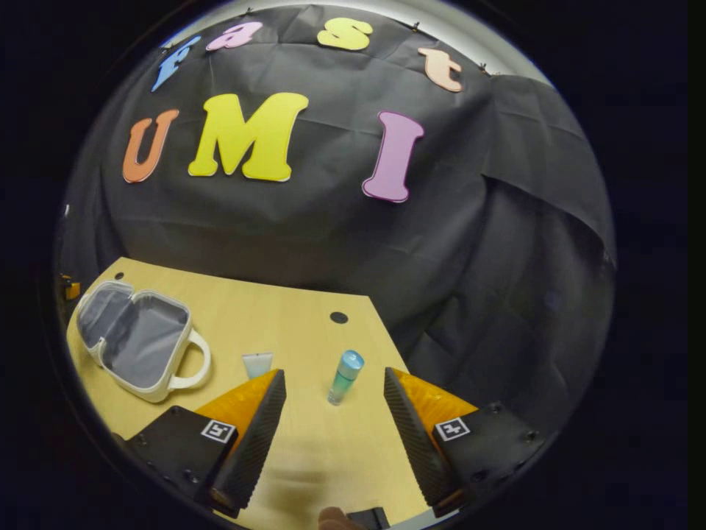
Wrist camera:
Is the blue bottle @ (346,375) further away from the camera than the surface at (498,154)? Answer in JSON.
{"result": false}
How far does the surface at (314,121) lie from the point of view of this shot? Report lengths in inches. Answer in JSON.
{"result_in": 23}
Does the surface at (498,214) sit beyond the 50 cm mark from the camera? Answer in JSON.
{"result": true}
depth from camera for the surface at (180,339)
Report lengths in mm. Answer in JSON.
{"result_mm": 342}
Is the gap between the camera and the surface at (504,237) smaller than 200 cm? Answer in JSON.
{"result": true}
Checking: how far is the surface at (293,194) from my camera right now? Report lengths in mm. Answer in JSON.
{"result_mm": 667}
